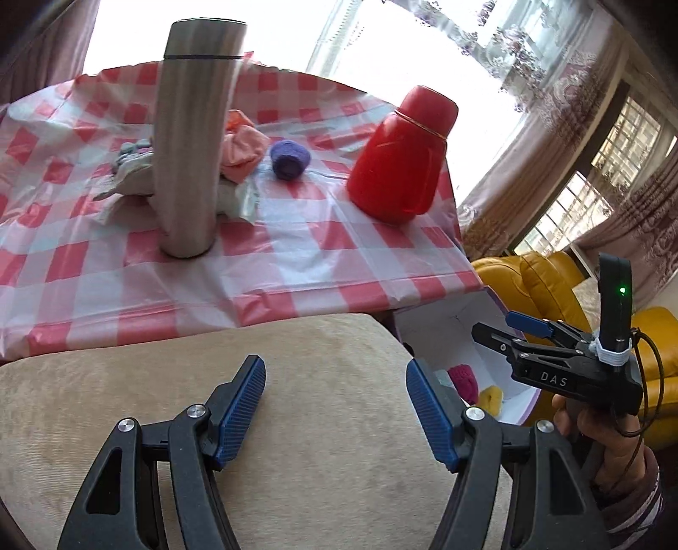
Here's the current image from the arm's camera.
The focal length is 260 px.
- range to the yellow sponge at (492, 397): 38.4 cm
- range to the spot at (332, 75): 57.2 cm
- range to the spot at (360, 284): 29.5 cm
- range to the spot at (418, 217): 47.0 cm
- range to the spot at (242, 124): 25.1 cm
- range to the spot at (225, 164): 23.3 cm
